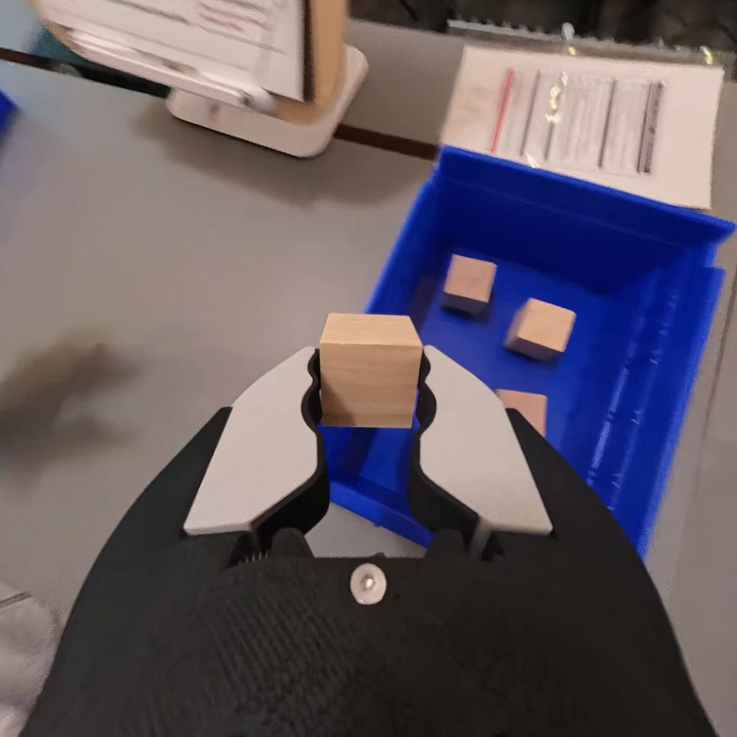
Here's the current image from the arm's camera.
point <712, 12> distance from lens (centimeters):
115.9
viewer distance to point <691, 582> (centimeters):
26.6
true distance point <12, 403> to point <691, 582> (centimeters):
69.8
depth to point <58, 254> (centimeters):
38.0
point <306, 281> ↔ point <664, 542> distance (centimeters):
41.6
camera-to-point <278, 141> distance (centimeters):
37.7
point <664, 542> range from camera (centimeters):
26.8
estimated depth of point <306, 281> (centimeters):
34.4
